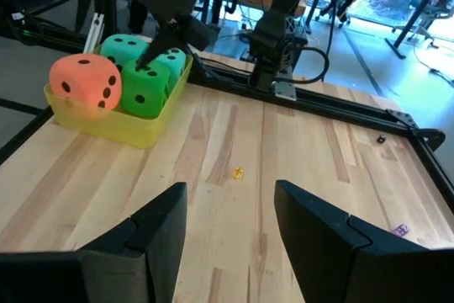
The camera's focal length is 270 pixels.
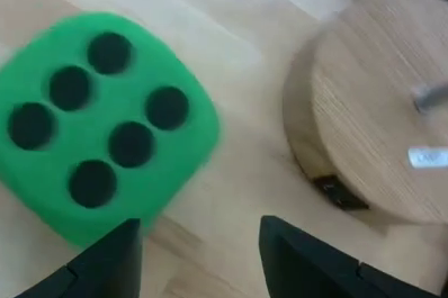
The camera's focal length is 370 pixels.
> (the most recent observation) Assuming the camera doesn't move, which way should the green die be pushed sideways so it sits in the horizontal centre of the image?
right
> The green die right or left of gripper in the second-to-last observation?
left
